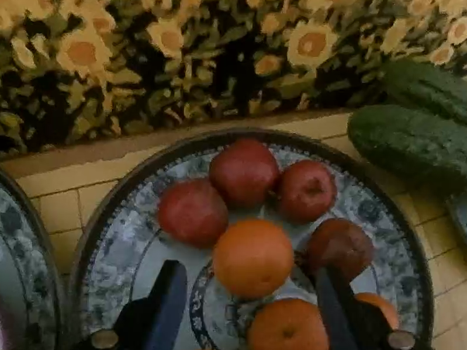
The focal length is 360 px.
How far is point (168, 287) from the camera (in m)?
0.10
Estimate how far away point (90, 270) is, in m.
0.15
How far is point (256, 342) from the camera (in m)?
0.14
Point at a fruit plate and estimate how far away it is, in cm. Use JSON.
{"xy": [123, 250], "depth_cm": 15.8}
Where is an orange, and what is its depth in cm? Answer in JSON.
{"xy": [252, 259], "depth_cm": 14.4}
